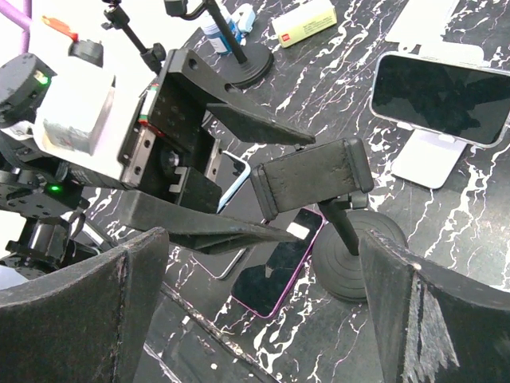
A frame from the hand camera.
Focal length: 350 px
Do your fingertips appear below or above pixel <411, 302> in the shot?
Above
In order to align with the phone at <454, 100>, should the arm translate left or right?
Right
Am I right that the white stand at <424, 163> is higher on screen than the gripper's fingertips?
Yes
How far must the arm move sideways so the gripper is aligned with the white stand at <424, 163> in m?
0.190 meters right
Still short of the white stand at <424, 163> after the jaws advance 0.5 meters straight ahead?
No
